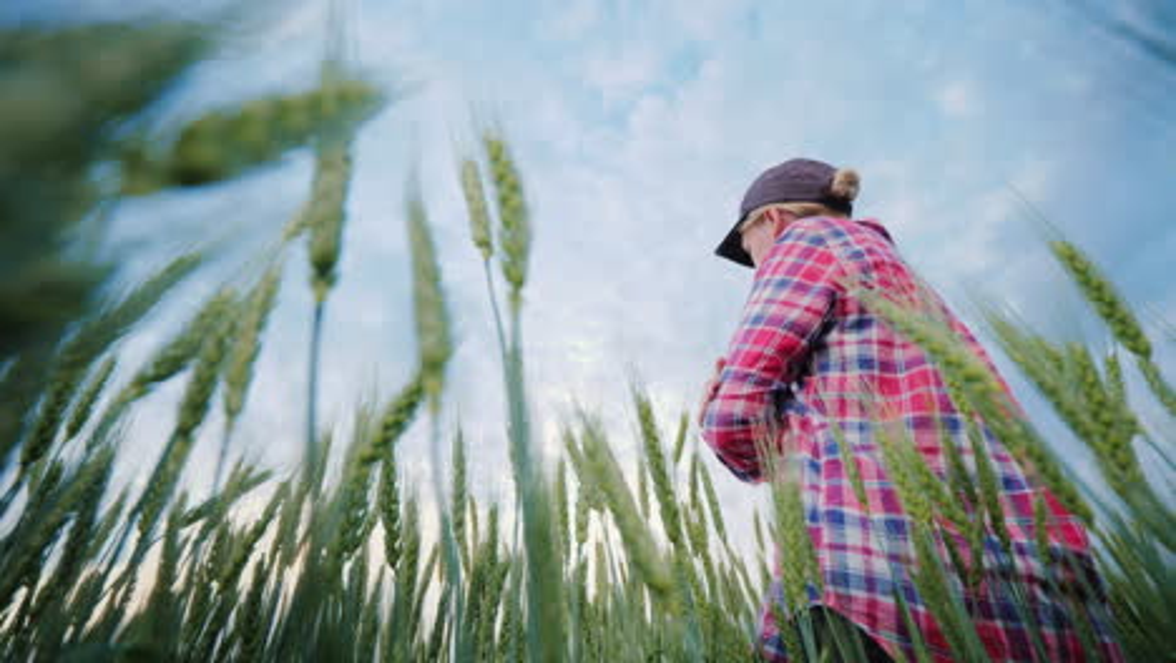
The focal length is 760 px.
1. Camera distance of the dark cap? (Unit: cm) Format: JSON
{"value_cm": 112.1}
